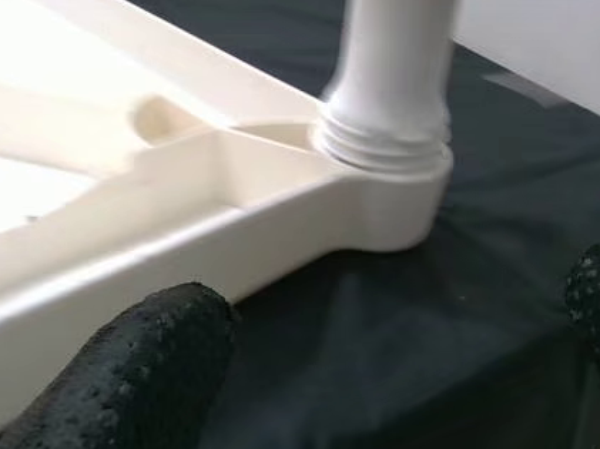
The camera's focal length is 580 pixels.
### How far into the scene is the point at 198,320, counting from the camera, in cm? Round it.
9 cm

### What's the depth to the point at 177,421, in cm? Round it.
8 cm

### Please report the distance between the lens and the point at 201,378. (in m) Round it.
0.08 m

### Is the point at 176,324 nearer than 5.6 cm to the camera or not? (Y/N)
N

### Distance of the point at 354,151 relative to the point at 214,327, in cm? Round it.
13 cm

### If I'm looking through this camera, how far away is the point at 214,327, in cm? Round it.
9 cm

